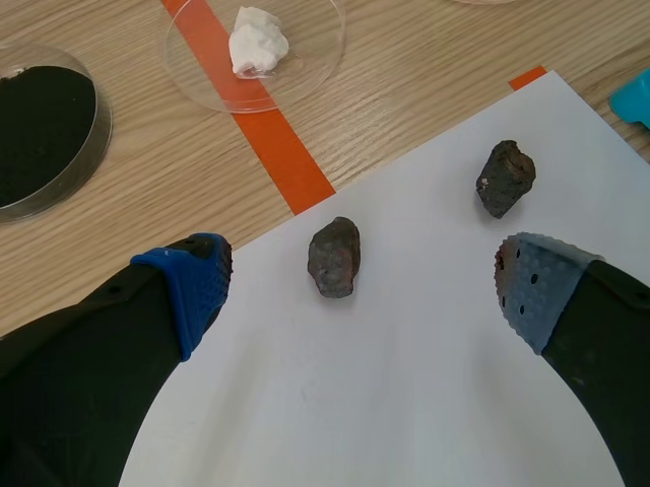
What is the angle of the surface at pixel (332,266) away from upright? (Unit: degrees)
about 44 deg

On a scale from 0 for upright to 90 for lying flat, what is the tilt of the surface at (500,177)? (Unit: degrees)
about 31 deg

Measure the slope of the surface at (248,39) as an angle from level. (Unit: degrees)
about 28 deg

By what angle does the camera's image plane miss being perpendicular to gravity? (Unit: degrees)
about 20 deg

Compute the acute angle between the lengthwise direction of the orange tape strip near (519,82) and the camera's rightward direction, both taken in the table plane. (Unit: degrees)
about 29 deg

